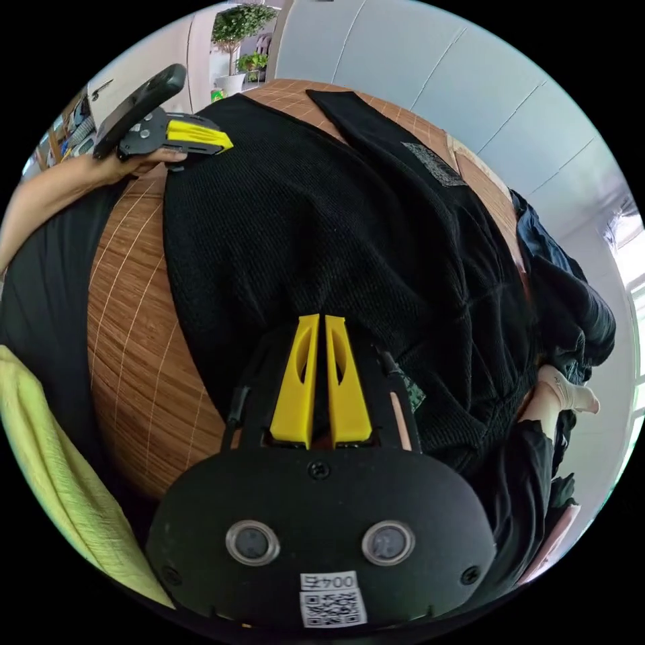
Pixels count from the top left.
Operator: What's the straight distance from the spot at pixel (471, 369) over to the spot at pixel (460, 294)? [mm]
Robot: About 102 millimetres.
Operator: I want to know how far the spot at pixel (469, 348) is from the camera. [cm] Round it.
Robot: About 20 centimetres.
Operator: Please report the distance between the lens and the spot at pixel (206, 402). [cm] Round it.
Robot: About 16 centimetres.
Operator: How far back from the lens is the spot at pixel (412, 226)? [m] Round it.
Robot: About 0.23 metres.
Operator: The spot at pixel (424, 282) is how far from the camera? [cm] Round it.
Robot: About 22 centimetres.
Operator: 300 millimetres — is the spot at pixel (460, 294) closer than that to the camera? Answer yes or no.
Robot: Yes.
